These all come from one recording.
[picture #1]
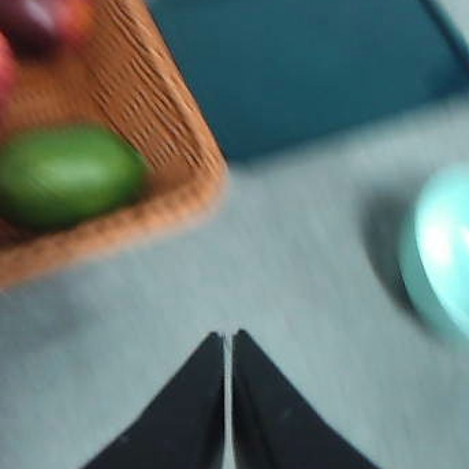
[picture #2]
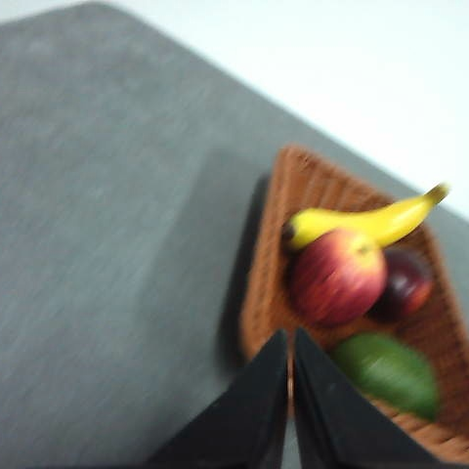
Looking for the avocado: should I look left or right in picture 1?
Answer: left
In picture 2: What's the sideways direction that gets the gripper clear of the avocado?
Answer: left
